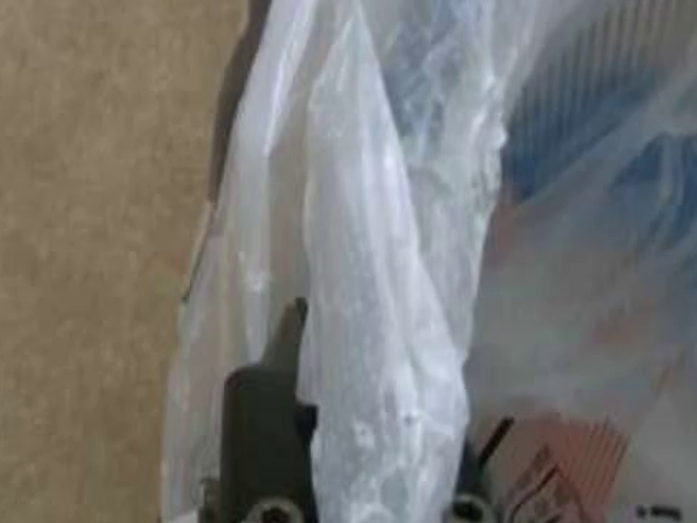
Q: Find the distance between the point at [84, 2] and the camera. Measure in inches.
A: Around 21.3 inches.
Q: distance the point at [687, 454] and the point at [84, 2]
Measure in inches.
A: Around 19.1 inches.
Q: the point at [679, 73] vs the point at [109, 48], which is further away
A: The point at [109, 48].
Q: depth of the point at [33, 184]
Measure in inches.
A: Around 18.2 inches.
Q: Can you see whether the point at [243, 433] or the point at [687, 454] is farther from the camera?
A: The point at [687, 454].
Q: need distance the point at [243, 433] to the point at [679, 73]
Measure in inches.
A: Around 5.4 inches.
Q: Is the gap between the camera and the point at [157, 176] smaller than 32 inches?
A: Yes.
